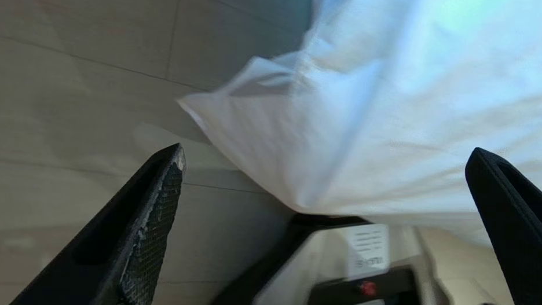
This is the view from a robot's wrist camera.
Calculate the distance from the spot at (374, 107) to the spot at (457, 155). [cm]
13.3 cm
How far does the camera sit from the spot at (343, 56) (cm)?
31.9 cm
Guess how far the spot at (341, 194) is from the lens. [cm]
38.9 cm
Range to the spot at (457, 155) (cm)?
38.8 cm
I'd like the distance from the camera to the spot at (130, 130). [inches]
30.4 in
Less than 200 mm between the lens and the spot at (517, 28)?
No
